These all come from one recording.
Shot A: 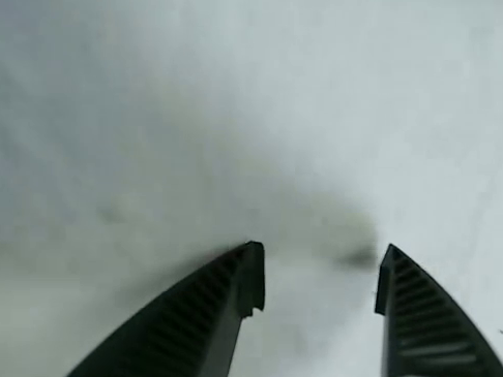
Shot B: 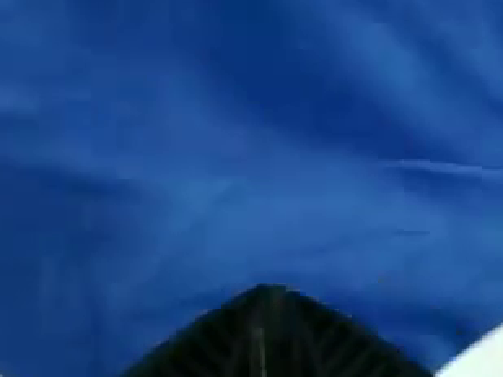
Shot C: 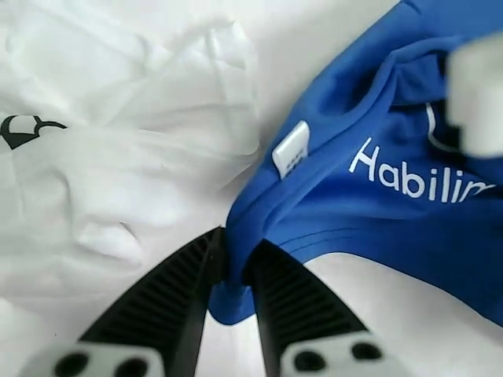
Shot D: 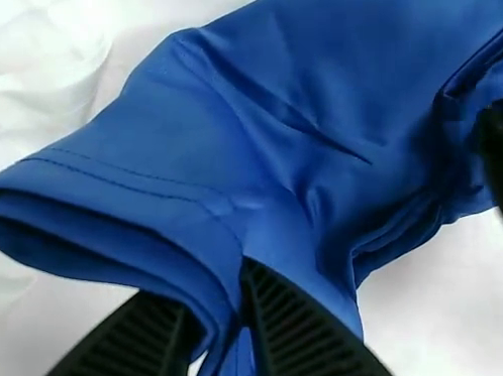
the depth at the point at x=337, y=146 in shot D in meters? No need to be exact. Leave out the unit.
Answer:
0.21
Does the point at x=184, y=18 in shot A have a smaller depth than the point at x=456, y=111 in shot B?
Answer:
yes
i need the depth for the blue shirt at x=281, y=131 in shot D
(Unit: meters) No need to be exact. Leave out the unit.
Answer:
0.21
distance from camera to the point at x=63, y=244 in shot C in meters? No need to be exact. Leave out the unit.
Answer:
0.23
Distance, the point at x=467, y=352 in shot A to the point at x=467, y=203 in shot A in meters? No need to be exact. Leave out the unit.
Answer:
0.05
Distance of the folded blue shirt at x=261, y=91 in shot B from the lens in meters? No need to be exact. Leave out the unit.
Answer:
0.19
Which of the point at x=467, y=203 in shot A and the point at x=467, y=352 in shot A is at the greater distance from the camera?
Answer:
point at x=467, y=203 in shot A
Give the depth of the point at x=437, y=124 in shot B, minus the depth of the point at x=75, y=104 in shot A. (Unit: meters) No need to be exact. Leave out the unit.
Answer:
0.06
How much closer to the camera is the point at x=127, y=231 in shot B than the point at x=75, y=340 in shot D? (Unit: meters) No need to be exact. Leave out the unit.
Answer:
0.06
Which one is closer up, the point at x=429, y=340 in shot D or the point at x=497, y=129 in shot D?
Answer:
point at x=497, y=129 in shot D
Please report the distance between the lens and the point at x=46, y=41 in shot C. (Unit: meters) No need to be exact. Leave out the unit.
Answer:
0.22
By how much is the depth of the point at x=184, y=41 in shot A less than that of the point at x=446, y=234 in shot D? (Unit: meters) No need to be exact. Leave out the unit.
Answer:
0.12
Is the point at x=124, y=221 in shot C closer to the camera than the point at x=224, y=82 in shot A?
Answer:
no
